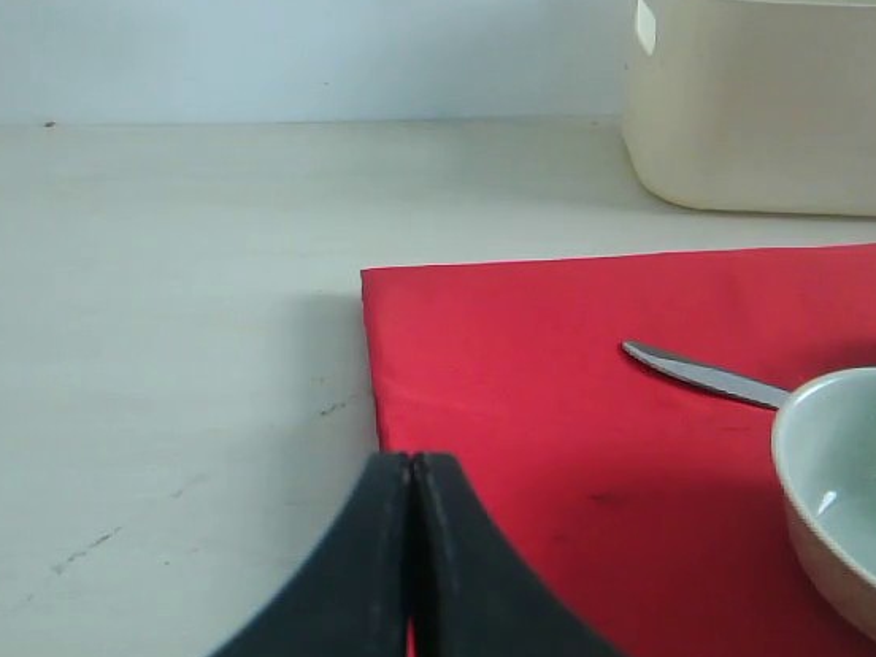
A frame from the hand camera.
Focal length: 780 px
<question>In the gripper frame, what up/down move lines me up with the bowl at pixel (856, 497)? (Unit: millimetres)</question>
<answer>down 109 mm</answer>
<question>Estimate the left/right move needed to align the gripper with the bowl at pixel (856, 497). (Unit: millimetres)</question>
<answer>right 174 mm</answer>
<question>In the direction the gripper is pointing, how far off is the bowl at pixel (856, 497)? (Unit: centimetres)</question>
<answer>16.2 cm</answer>
